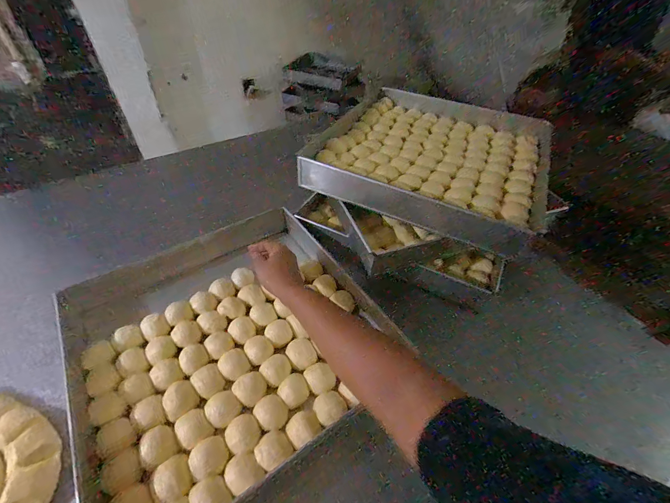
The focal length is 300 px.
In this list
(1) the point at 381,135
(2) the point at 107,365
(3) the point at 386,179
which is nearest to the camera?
(2) the point at 107,365

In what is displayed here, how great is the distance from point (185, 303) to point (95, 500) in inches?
10.17

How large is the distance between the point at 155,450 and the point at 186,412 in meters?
0.050

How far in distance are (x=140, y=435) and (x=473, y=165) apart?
712 mm

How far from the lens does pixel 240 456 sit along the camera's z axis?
37.4 cm

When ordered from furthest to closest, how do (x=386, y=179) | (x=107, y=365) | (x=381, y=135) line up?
(x=381, y=135)
(x=386, y=179)
(x=107, y=365)

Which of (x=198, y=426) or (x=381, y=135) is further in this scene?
(x=381, y=135)

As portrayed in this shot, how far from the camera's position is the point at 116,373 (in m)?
0.446

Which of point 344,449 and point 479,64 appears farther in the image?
point 479,64

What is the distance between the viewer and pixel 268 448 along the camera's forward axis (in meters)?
0.384

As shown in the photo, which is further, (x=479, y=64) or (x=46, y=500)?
(x=479, y=64)

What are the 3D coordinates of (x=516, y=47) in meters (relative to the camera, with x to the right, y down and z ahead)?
(0.346, -0.389, 0.575)

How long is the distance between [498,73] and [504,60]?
0.142 feet

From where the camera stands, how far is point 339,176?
21.22 inches

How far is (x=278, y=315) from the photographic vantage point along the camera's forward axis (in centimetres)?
51.8

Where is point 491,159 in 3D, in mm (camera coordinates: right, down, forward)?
(335, -197, 644)

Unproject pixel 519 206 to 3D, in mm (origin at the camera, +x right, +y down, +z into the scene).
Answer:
(322, -78, 526)

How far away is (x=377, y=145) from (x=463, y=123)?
0.262m

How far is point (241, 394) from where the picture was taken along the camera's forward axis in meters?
0.425

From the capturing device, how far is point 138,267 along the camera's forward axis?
1.890 ft

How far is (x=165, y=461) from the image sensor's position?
0.362 m

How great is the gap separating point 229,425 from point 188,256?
14.31 inches

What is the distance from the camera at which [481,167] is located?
60.8 centimetres
